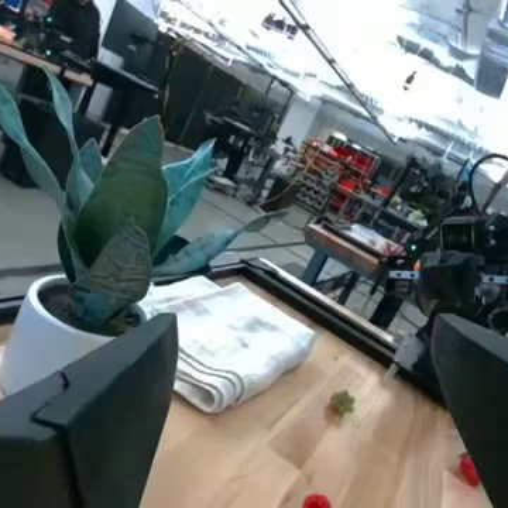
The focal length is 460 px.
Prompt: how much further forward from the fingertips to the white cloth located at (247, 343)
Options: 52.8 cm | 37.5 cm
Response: 37.5 cm

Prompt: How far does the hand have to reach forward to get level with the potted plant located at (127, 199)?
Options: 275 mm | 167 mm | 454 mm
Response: 167 mm

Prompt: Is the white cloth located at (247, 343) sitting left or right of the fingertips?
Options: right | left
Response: left

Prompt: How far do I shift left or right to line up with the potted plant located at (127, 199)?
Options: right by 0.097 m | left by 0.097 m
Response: left by 0.097 m

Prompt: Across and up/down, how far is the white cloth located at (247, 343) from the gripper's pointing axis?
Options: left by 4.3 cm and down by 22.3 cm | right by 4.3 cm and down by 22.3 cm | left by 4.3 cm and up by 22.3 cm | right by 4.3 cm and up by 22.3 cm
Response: left by 4.3 cm and down by 22.3 cm

